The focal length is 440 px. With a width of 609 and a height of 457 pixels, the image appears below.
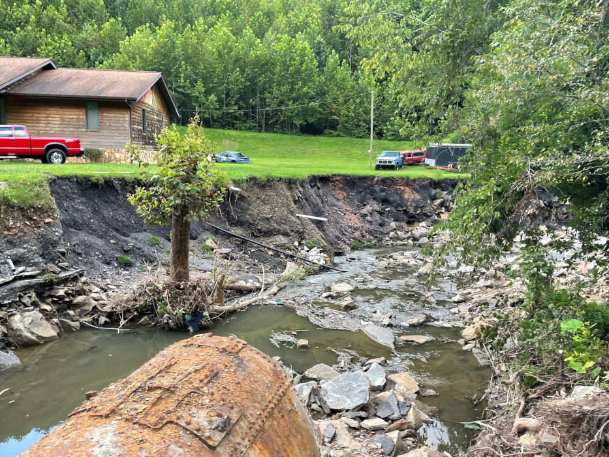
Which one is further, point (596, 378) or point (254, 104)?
point (254, 104)

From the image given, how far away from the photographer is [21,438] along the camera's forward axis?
5.41m

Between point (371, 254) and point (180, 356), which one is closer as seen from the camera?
point (180, 356)

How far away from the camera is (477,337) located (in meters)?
8.67

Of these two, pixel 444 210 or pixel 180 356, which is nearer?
pixel 180 356

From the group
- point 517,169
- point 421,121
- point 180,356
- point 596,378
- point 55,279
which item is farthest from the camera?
point 421,121

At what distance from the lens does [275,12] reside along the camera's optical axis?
79231 mm

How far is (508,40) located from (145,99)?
2377 cm

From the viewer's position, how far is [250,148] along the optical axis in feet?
151

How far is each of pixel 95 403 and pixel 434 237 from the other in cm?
2109

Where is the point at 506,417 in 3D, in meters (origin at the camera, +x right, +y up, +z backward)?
(2.45, -2.29, -5.40)

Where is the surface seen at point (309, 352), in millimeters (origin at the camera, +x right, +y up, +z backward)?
(86, -2335, -8391)

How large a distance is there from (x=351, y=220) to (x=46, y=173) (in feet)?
42.0

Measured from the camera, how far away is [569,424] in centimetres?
426

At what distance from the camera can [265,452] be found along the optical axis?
269cm

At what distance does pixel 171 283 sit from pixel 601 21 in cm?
854

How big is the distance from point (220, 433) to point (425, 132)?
9923 millimetres

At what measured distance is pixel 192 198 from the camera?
28.1ft

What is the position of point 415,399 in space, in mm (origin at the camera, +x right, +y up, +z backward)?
(1623, -2497, -6510)

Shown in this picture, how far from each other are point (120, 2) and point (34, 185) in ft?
249

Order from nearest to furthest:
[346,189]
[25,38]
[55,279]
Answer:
1. [55,279]
2. [346,189]
3. [25,38]

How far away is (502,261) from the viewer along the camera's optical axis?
15.1 meters

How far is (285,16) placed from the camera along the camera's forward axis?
74.1 m
